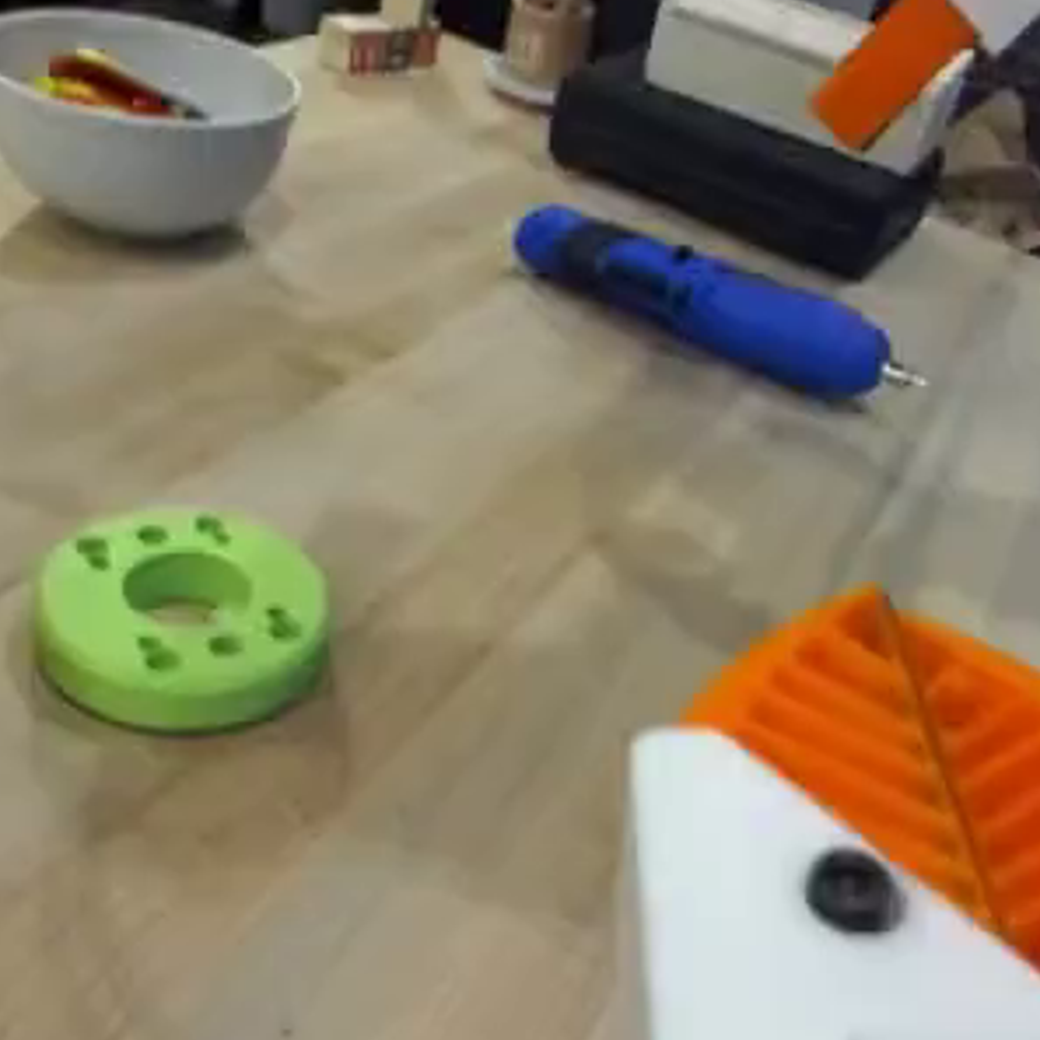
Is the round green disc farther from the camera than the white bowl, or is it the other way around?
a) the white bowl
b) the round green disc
a) the white bowl
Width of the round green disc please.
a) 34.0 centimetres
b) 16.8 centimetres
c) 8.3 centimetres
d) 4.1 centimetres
c) 8.3 centimetres
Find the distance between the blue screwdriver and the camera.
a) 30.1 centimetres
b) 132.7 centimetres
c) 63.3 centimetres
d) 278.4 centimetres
c) 63.3 centimetres
